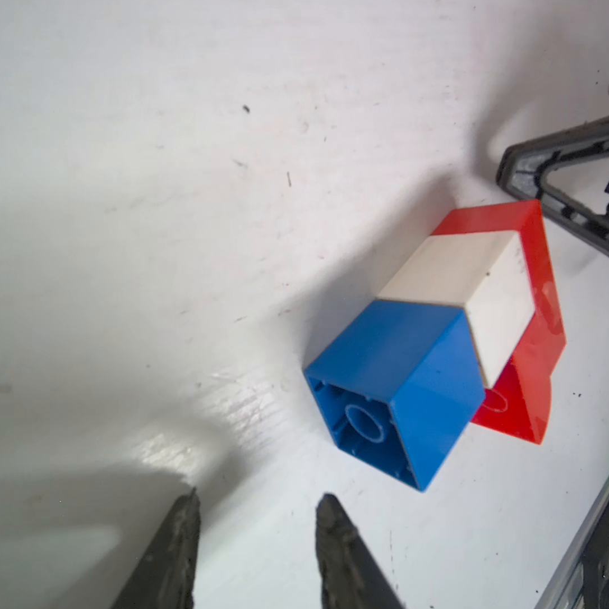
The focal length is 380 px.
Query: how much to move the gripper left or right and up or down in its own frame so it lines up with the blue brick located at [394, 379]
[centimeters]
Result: 3.4 centimeters to the right, 2.8 centimeters up
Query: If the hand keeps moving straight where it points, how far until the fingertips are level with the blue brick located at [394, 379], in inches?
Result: approx. 0.6 inches
